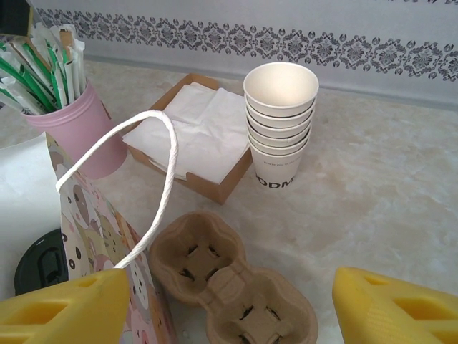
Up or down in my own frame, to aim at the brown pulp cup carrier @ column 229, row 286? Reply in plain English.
Move down in the image.
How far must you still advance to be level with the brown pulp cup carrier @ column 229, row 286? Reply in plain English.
Approximately 16.3cm.
